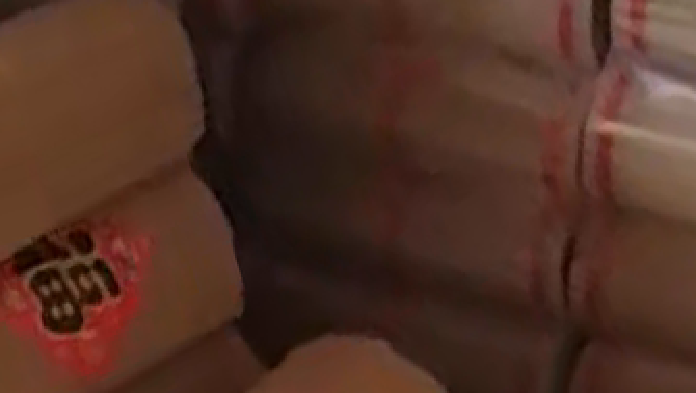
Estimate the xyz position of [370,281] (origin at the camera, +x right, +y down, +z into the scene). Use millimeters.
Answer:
(21, 80, 1299)

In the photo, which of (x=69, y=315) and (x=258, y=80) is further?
(x=258, y=80)

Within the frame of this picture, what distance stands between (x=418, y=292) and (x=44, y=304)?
47.3 cm

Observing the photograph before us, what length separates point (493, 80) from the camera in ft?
3.92

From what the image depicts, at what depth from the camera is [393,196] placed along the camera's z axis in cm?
128.3

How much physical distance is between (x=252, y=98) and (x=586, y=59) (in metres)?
0.37

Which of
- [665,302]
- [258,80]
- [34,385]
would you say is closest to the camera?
[34,385]

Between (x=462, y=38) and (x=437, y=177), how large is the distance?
13.0 centimetres

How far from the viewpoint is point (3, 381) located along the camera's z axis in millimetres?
872

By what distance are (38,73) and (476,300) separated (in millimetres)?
507

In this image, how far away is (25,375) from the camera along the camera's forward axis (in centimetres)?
88.3

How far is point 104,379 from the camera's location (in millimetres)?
936

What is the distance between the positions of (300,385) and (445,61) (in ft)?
1.23

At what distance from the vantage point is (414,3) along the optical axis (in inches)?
47.05

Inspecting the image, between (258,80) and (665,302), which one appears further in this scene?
(258,80)

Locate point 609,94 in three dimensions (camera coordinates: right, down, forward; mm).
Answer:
(195, -76, 1050)

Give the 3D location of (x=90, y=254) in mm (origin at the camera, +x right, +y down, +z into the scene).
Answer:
(-170, 38, 912)

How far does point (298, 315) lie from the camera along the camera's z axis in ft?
4.33

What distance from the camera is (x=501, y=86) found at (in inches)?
46.73

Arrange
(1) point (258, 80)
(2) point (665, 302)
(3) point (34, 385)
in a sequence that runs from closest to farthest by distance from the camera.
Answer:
(3) point (34, 385)
(2) point (665, 302)
(1) point (258, 80)

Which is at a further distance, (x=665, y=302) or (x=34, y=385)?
(x=665, y=302)

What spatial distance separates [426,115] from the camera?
4.089ft

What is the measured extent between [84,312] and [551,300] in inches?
18.31
